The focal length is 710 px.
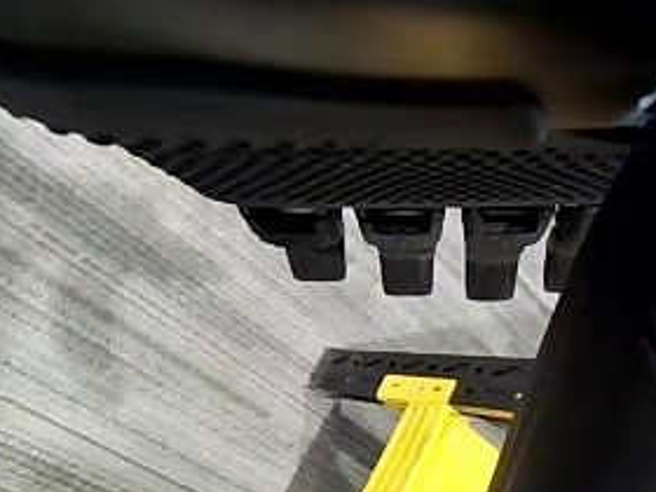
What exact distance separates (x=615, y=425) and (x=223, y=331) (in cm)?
62.7

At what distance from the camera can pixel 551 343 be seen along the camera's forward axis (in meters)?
0.07

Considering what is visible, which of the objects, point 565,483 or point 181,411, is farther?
point 181,411

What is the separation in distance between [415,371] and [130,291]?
0.25 meters

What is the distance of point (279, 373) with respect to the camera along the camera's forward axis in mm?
704

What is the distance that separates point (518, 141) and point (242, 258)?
62.6 centimetres

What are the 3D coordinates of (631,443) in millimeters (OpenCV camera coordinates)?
(28, 19, 62)

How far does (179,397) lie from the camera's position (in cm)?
65.3

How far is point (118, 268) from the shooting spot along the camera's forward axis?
63.0cm

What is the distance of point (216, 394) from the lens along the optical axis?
0.67 meters

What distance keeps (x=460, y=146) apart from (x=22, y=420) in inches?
23.34

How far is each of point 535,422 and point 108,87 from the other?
5.3cm

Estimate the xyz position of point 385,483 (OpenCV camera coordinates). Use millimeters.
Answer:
(44, 190, 546)

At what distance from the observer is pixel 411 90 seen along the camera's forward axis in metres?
0.06

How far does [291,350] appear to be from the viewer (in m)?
0.71

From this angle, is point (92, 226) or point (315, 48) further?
point (92, 226)

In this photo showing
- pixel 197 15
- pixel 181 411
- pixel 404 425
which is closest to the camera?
pixel 197 15

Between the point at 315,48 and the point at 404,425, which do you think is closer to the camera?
the point at 315,48

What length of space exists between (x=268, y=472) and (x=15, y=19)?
677 millimetres

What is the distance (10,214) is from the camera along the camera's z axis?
593 mm

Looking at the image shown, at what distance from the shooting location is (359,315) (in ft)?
2.48

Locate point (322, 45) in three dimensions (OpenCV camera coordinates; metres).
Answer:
(0.000, -0.016, 0.060)

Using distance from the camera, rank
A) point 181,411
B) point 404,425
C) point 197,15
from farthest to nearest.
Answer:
point 181,411 > point 404,425 > point 197,15
